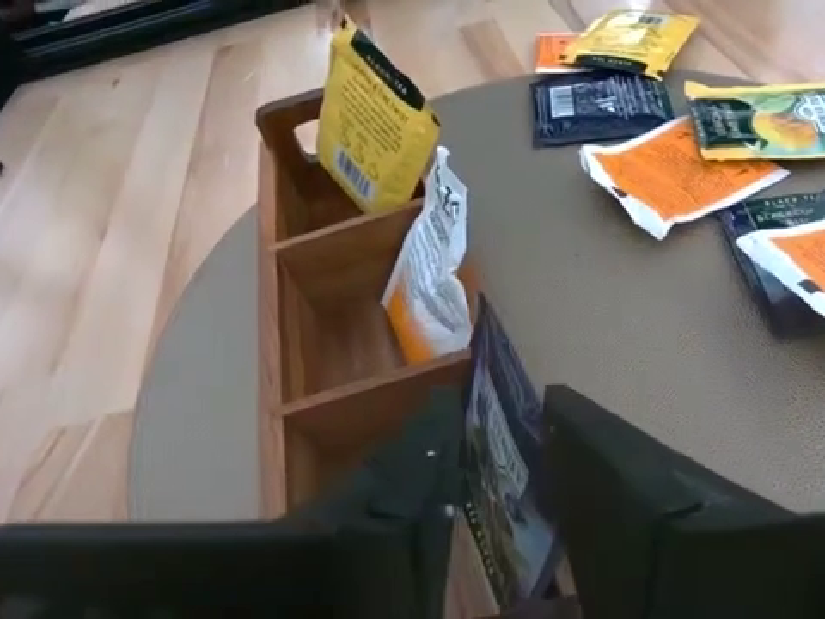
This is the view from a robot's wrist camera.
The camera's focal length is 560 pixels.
Looking down the gripper's axis, how far ahead of the tips is the long brown wooden tray at (294, 258)? I need it in inches. Round it. Say it as you would aloud. -> five inches
the yellow tea packet at (373, 110) less than 4 inches from the end effector fingertips
Reply YES or NO. -> NO
you need to point at the dark blue packet at (504, 451) - up or down in your camera picture? -> down
What depth would a depth sensor at the camera report for the dark blue packet at (504, 451)? I need it in inches. Round it. Say it as you would aloud. -> five inches
Please say if the long brown wooden tray at (294, 258) is on the left or right of the tool. -> left
